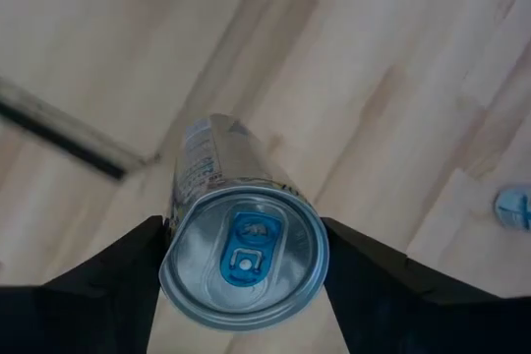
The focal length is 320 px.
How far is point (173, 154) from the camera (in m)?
0.361
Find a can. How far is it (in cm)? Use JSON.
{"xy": [242, 273], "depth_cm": 9.6}
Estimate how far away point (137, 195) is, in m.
0.362
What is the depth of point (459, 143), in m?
0.389
